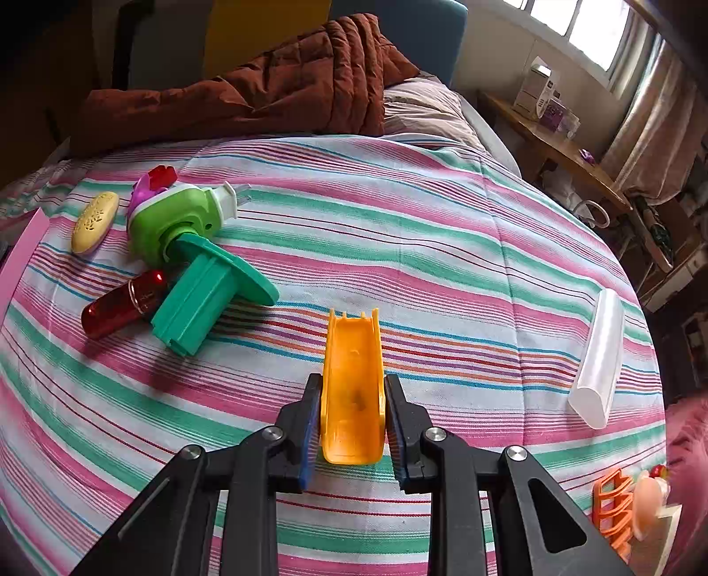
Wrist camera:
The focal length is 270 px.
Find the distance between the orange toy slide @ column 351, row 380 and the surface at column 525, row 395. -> about 5.0 inches
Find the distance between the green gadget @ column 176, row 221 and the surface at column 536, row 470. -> about 7.9 inches
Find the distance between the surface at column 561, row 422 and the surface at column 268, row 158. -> about 13.3 inches
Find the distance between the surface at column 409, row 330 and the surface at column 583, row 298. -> about 8.5 inches
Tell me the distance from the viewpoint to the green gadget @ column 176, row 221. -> about 5.2 inches
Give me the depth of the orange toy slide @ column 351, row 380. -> about 4.5 inches
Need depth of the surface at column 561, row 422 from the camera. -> about 5.6 inches
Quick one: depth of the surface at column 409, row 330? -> about 6.4 inches
